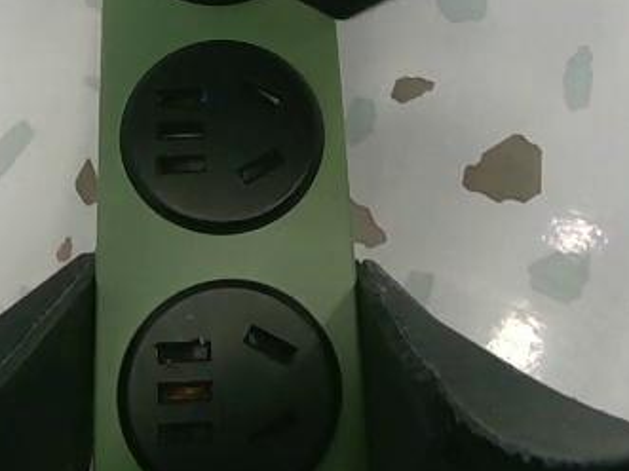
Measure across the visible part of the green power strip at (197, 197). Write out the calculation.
Real size ~ 4.4 cm
Endpoints: (99, 197), (346, 197)
Size in pixels = 346 - 99 = 247 px
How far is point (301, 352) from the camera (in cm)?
12.1
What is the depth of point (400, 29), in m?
0.18
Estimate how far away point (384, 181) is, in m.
0.17
